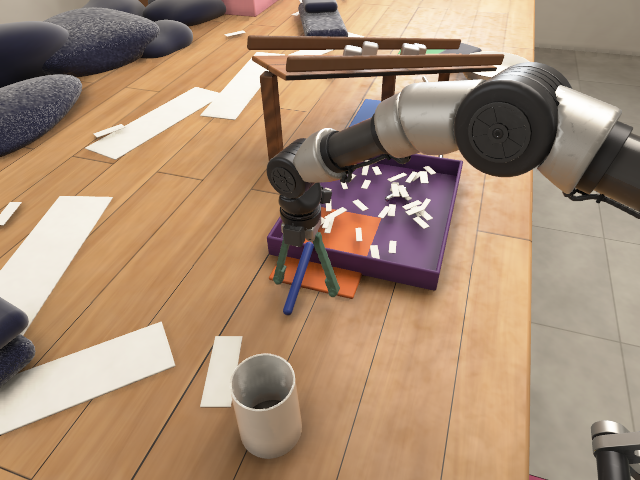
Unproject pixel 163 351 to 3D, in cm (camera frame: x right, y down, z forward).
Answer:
(-27.8, 19.8, 85.2)

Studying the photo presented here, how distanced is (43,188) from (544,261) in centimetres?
187.8

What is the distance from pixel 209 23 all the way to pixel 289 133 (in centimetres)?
114.5

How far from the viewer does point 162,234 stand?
1100 millimetres

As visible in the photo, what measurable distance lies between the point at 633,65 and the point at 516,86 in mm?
3988

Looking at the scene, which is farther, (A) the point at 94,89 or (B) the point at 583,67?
(B) the point at 583,67

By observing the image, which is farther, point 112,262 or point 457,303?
point 112,262

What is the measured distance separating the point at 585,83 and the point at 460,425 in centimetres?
341.6

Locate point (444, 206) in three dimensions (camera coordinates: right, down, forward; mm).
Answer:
(296, -80, 1141)

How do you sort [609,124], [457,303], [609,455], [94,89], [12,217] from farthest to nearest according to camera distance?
[94,89], [12,217], [457,303], [609,455], [609,124]

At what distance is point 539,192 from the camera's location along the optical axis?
242.9cm

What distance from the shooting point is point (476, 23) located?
2155 mm

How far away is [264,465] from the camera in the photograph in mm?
701

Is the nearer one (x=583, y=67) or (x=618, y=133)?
(x=618, y=133)

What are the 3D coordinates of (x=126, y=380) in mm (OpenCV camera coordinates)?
(-326, 237, 809)

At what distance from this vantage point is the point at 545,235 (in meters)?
2.181

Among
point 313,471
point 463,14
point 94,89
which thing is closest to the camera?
point 313,471

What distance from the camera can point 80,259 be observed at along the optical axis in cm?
104.3

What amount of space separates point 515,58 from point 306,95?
75.8 centimetres

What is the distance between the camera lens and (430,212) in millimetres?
1125

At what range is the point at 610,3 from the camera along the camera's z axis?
3.581 meters

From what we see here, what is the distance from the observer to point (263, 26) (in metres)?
2.194

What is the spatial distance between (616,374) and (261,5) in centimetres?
216.9
